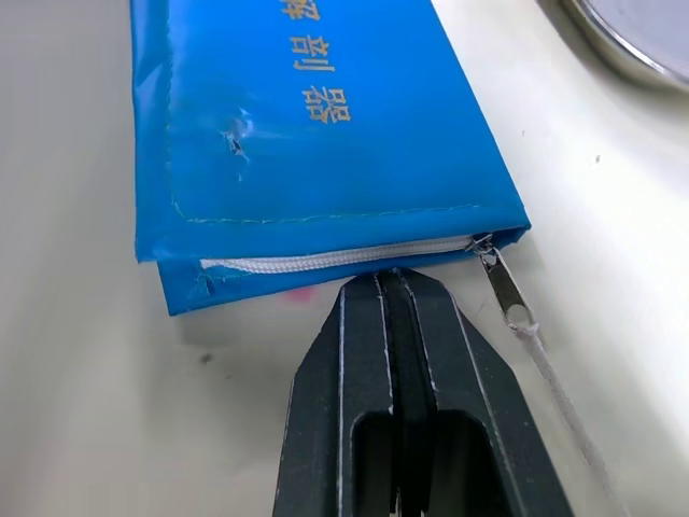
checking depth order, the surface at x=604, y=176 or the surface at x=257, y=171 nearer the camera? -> The surface at x=257, y=171
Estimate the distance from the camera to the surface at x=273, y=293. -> Approximately 94 mm
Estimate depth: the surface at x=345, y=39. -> Approximately 111 mm
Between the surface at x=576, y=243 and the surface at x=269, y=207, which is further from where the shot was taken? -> The surface at x=576, y=243
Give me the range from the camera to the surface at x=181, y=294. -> Approximately 88 mm
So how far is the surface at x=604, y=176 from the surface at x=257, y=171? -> Approximately 104 mm
